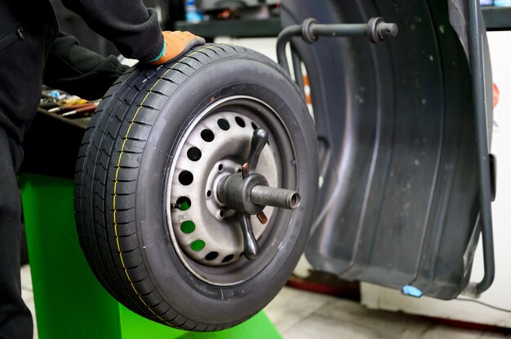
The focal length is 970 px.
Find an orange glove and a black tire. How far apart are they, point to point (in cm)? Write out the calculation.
Orange glove: pixel (176, 46), depth ~ 222.4 cm
Black tire: pixel (148, 177), depth ~ 211.7 cm
Offset across the image ~ 30.6 cm
Depth offset = 222.4 - 211.7 = 10.7 cm
Distance = sqrt(offset across the image**2 + depth offset**2) = sqrt(30.6**2 + 10.7**2) = 32.4 cm
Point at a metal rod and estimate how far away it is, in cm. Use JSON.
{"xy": [332, 31], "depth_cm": 267.9}
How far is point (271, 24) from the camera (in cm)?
333.5
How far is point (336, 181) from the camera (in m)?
3.155
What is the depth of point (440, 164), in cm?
295.9
